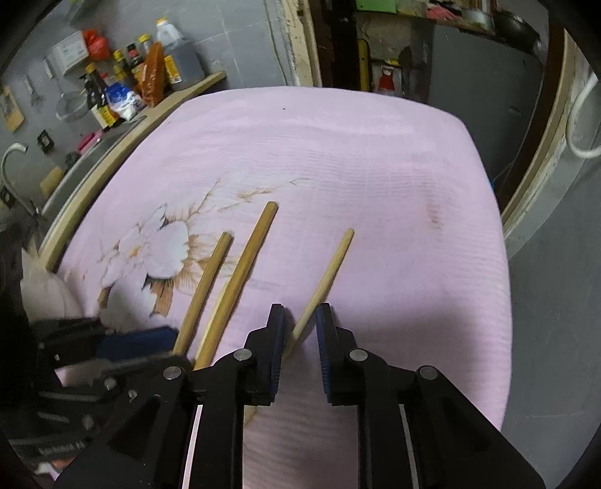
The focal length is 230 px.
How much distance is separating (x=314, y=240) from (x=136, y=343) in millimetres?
132

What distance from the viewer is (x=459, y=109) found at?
59.6 centimetres

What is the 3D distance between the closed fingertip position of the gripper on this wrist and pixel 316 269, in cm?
2.8

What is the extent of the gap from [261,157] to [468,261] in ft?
0.59

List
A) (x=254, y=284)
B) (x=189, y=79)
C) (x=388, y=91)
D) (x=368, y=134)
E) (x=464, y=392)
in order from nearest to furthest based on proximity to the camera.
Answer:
(x=464, y=392), (x=254, y=284), (x=368, y=134), (x=189, y=79), (x=388, y=91)

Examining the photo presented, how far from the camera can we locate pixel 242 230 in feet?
0.52

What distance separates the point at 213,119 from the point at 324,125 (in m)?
0.16

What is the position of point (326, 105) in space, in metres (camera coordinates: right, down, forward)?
(0.033, -0.167, 0.226)

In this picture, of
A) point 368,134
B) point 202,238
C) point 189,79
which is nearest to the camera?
point 202,238

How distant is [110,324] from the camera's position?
0.13 metres

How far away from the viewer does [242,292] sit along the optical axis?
134 mm

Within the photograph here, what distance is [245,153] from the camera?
201 mm

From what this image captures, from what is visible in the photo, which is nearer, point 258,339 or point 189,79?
point 258,339

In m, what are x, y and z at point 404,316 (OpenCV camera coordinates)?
(0.054, 0.033, 0.105)

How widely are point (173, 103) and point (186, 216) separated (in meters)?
0.44

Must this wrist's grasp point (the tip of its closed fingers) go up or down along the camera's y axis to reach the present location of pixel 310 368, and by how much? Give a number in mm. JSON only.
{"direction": "down", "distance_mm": 21}

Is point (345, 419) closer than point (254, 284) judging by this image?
Yes

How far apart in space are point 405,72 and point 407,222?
55.51 inches

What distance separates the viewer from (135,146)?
0.34 m

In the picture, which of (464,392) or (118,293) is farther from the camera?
(118,293)

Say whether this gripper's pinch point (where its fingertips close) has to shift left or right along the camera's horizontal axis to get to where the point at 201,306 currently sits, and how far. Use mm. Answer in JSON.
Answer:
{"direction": "left", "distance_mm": 61}

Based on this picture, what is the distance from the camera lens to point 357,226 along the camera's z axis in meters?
0.14

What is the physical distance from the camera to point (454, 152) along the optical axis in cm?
16.6

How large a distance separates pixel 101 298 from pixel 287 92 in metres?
0.32

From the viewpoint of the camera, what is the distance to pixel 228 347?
0.12m

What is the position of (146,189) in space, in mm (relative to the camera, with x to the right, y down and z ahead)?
(-172, -70, 214)

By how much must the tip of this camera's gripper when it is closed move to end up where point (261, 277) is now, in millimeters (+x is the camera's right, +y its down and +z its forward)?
(-23, -21, 7)
